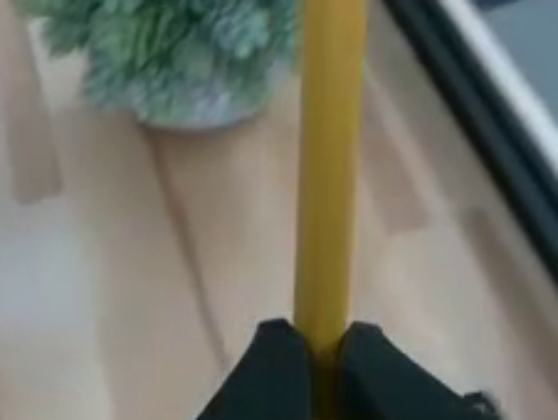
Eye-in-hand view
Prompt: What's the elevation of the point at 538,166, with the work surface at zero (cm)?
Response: 1.8 centimeters

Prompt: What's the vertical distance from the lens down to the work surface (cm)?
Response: 29.5 centimeters

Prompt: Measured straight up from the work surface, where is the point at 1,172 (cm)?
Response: 0.0 centimeters

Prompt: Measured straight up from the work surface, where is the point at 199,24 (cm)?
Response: 8.9 centimeters

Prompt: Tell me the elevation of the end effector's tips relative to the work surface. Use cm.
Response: 19.3 centimeters

